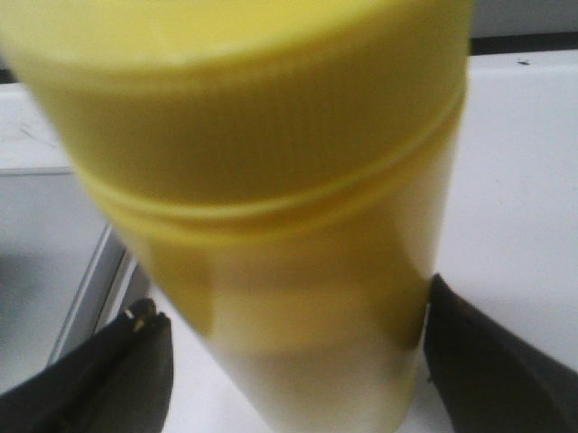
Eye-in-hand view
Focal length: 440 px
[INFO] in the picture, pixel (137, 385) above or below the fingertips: Below.
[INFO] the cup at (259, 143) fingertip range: 3 in.
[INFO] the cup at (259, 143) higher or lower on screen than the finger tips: Higher.
